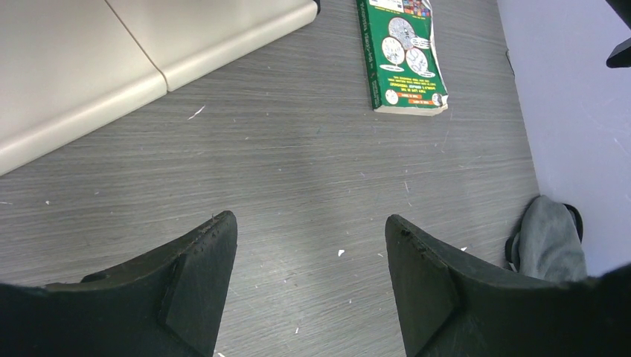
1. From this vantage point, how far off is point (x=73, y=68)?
282 mm
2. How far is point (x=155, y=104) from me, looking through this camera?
335 mm
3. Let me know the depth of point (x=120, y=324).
60 mm
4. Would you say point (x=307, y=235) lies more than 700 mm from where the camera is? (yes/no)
no
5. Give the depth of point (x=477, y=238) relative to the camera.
547 mm
